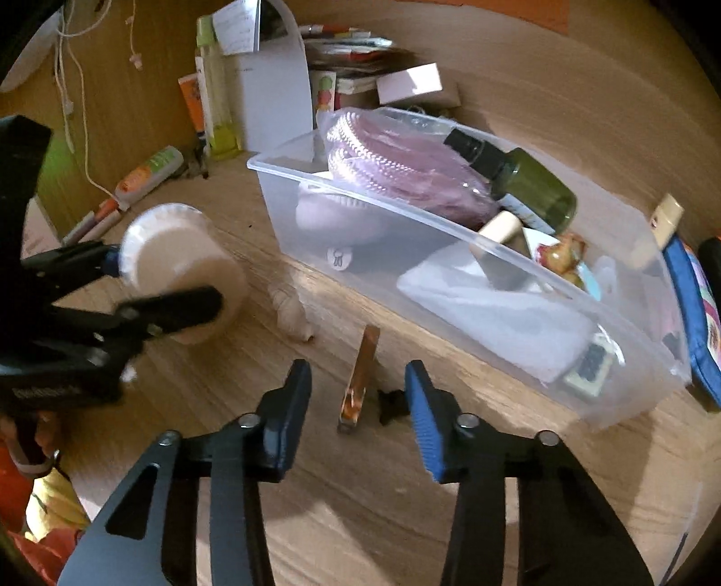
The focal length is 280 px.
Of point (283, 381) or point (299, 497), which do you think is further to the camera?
point (283, 381)

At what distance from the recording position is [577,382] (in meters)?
0.102

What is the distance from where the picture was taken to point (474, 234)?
94 millimetres

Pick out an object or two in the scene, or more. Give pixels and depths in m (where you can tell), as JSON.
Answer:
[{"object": "clear storage bin", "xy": [451, 235]}, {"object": "dark green bottle", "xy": [522, 180], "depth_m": 0.130}, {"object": "blue pouch", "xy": [694, 311]}, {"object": "small copper-coloured clip", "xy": [360, 378], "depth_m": 0.114}]

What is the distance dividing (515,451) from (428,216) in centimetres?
8.7

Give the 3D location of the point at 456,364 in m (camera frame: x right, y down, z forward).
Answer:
(0.055, 0.036, 0.142)

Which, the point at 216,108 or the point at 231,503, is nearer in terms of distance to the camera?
the point at 231,503

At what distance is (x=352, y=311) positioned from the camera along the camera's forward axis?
164 mm

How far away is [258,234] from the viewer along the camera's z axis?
0.689 feet

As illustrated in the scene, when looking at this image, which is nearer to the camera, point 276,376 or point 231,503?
point 231,503

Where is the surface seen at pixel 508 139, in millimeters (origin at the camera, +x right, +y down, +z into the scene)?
(179, -187, 250)

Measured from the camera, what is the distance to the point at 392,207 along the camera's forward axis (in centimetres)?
10.5

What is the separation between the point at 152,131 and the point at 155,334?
365mm

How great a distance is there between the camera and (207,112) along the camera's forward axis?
25.8cm

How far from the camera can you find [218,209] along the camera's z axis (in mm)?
236

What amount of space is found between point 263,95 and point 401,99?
0.536 ft

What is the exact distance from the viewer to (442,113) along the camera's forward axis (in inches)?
9.57

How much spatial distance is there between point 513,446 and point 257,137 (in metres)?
0.393
